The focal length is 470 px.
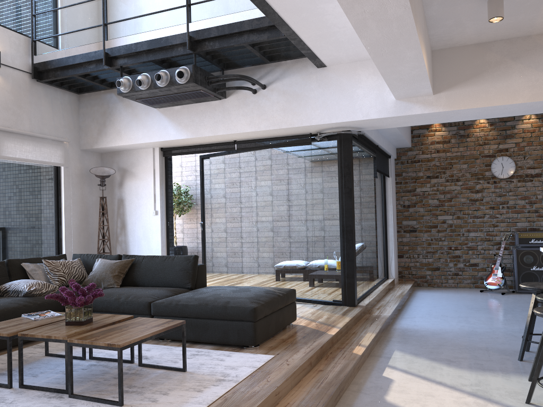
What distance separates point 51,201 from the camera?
599 centimetres

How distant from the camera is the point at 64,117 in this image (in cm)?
612

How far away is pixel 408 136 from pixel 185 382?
6.01 meters

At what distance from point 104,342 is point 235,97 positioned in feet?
11.5

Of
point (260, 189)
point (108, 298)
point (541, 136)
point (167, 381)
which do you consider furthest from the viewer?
point (541, 136)

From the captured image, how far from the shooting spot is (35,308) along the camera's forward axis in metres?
4.17

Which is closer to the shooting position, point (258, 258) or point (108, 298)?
point (108, 298)

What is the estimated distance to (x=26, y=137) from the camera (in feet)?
18.2

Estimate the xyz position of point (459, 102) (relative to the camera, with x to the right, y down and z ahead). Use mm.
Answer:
(1819, -1048, 4551)

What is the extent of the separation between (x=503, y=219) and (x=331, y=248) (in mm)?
3641

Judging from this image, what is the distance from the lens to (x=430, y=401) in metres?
3.12

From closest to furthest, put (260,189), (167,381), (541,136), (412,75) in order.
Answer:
(167,381) < (412,75) < (260,189) < (541,136)

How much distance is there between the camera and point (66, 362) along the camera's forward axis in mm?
2861

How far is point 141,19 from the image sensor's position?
16.6ft

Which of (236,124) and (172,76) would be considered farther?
(236,124)

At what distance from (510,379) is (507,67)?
2.78 metres

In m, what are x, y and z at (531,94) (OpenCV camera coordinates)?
(2.39, -1.07, 4.32)

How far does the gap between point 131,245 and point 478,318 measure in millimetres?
4551

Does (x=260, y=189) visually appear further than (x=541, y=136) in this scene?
No

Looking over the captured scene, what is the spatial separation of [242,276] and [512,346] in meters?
3.46

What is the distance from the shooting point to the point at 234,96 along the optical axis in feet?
18.0

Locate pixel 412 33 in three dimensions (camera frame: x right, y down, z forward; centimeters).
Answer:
(92, -115, 305)

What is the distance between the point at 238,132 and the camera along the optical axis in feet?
17.9
